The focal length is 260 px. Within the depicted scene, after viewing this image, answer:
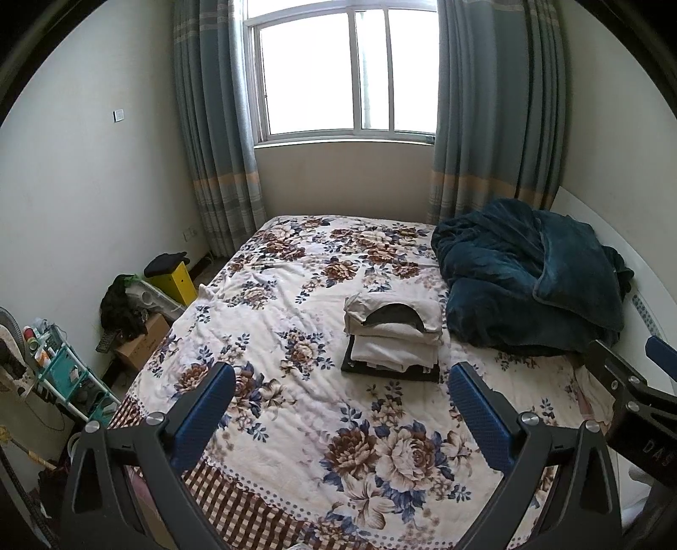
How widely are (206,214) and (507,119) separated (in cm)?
253.5

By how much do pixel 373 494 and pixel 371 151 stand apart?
74.24 inches

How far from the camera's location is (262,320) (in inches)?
36.61

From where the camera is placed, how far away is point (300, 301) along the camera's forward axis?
1041mm

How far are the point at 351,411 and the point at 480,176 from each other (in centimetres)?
166.3

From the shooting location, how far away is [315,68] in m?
1.52

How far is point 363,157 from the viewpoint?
1697 mm

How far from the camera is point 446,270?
1195 millimetres

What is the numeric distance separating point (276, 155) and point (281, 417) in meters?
1.85

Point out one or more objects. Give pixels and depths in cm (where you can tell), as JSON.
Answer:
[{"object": "yellow box", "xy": [176, 281], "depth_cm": 130.0}, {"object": "floral bedspread", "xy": [296, 339], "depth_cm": 87.0}, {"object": "bunched teal blanket", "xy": [533, 275]}, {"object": "teal rack", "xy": [64, 377]}]

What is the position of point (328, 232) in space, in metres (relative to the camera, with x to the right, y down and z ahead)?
(-0.107, -0.322, 1.587)

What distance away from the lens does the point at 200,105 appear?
1.49m

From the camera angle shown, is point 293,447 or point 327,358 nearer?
point 293,447

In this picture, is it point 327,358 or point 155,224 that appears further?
point 155,224

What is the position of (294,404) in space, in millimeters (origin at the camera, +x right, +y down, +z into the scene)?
(-145, 344, 675)

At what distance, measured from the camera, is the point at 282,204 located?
2053mm

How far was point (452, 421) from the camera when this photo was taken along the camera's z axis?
0.63 m

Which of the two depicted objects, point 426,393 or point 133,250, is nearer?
point 426,393
